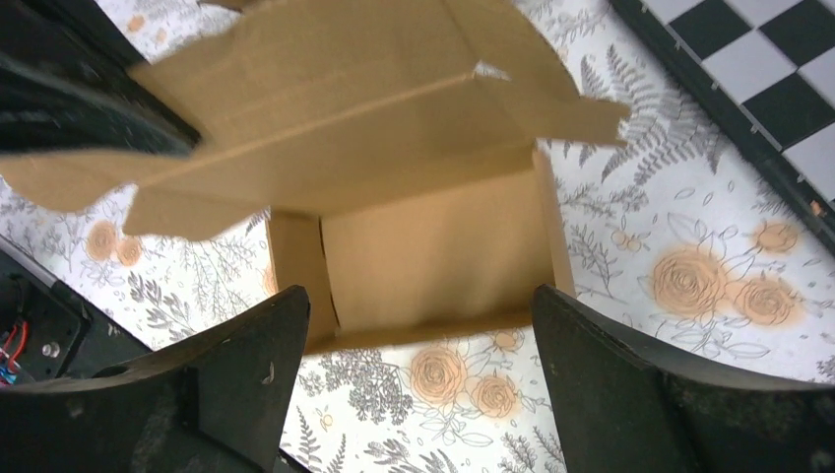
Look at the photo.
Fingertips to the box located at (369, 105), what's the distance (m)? 0.070
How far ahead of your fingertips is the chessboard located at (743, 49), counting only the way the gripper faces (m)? 0.175
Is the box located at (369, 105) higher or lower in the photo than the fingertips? higher
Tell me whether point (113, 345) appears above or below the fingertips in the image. below
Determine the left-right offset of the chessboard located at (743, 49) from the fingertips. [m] 0.199 right
